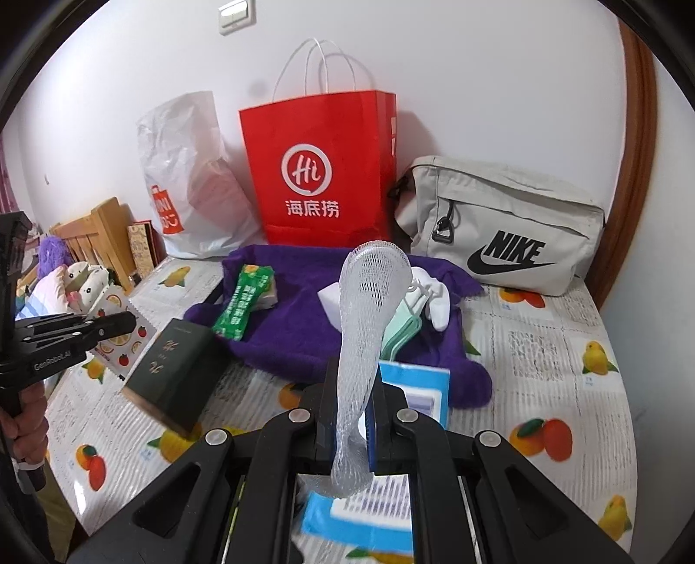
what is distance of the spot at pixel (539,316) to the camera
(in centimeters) 33
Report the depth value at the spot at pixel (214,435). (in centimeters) 6
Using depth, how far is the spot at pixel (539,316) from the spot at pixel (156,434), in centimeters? 54
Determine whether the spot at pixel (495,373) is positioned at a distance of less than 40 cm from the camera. Yes
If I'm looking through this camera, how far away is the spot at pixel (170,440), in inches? 9
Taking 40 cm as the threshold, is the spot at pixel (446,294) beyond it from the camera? No
